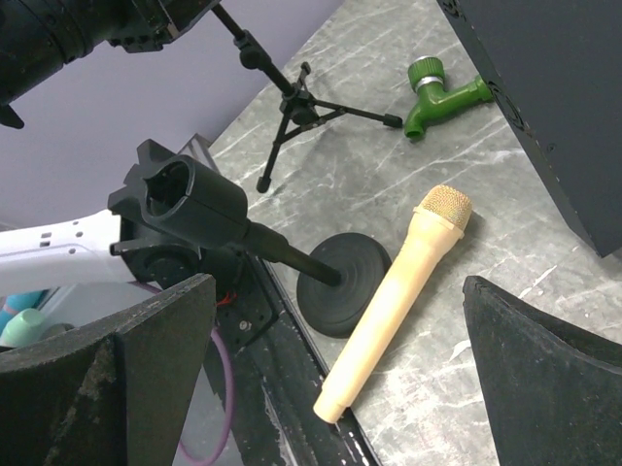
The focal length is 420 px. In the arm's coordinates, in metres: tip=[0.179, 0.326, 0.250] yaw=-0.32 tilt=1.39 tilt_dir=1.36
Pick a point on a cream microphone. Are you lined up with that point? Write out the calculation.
Cream microphone: pixel (444, 209)
Going straight down, the gripper lands at: (503, 378)
Offset right in the picture ~ -0.017 m
Offset up in the picture ~ 0.133 m
Picture right, in the arm's axes = (cos(yaw), sin(yaw)) = (cos(-0.32), sin(-0.32)) = (0.949, -0.315)
Picture up, in the arm's axes = (-sin(yaw), cos(yaw)) = (0.315, 0.949)
Move = offset right * picture right + offset up * picture up = -0.017 * (0.949, -0.315) + 0.133 * (0.315, 0.949) = (0.026, 0.132) m
Goal = tip + move = (0.179, 0.326) + (0.026, 0.132) = (0.205, 0.458) m
Length of the move = sqrt(0.026**2 + 0.132**2) = 0.135 m
Lined up (within 0.02 m)? 0.135 >= 0.02, so no
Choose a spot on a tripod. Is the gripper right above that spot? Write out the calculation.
Tripod: pixel (298, 104)
Going straight down, the gripper lands at: (503, 378)
Offset right in the picture ~ -0.167 m
Offset up in the picture ~ 0.308 m
Picture right, in the arm's axes = (cos(yaw), sin(yaw)) = (cos(-0.32), sin(-0.32)) = (0.949, -0.315)
Picture up, in the arm's axes = (-sin(yaw), cos(yaw)) = (0.315, 0.949)
Move = offset right * picture right + offset up * picture up = -0.167 * (0.949, -0.315) + 0.308 * (0.315, 0.949) = (-0.061, 0.345) m
Goal = tip + move = (0.179, 0.326) + (-0.061, 0.345) = (0.118, 0.671) m
Length of the move = sqrt((-0.061)**2 + 0.345**2) = 0.350 m
Lined up (within 0.02 m)? 0.350 >= 0.02, so no
